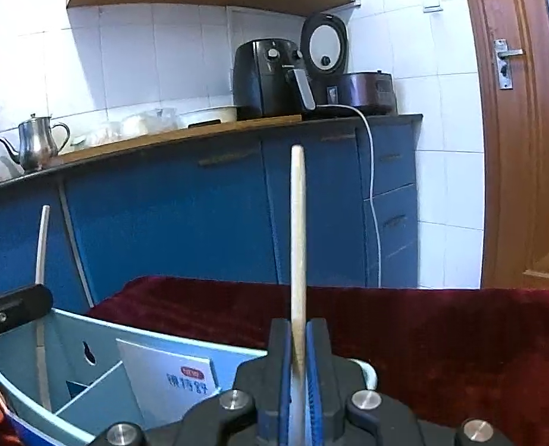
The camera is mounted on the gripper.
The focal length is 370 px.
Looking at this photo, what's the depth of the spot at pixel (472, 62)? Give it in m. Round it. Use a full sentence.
The range from the camera to the spot at pixel (472, 62) is 1.09 m.
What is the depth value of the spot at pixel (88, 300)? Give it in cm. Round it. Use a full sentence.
From where the picture was taken, the spot at pixel (88, 300) is about 63 cm away.
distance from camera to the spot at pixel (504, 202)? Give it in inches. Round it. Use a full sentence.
The distance between the lens and the spot at pixel (504, 202) is 44 in.
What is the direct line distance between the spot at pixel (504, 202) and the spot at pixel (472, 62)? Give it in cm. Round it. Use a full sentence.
Going straight from the spot at pixel (504, 202) to the spot at pixel (472, 62) covers 52 cm.
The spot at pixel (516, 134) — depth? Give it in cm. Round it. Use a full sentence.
In camera coordinates, the spot at pixel (516, 134) has a depth of 102 cm.
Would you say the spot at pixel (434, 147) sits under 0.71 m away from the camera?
no
